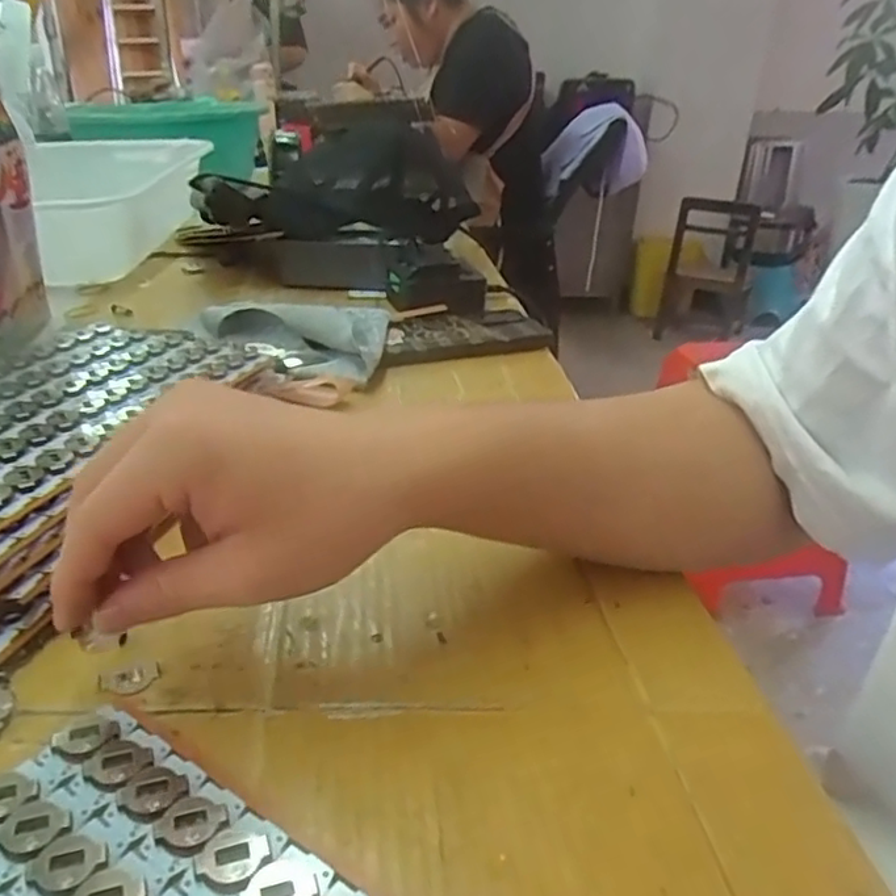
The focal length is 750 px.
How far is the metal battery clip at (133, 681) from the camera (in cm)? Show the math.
Endpoints: (100, 688), (160, 670)
Physical size ≈ 2.4 cm
Apparent size = √((160 − 100)² + (688 − 670)²) = 63 px
Depth = focal length × physical size / apparent size = 750 × 2.4 / 63 = 28.6 cm
